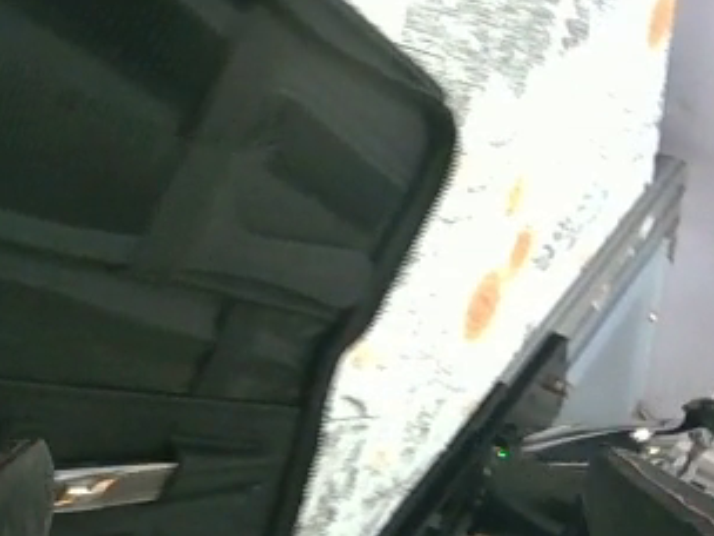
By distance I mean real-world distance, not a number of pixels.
**Question:** Determine the distance from pixel column 102, row 471 to pixel column 637, row 290.
**Answer:** 0.525 m.

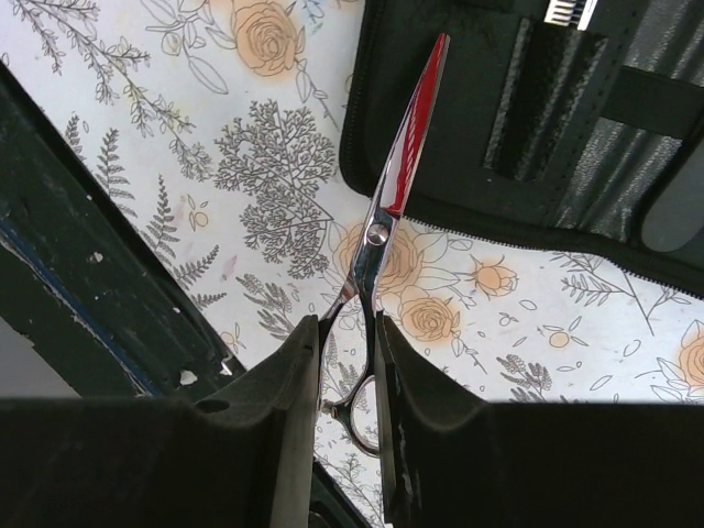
**Question:** Determine the distance from pixel column 95, row 303 to pixel column 410, row 167.
**Answer:** 0.218 m.

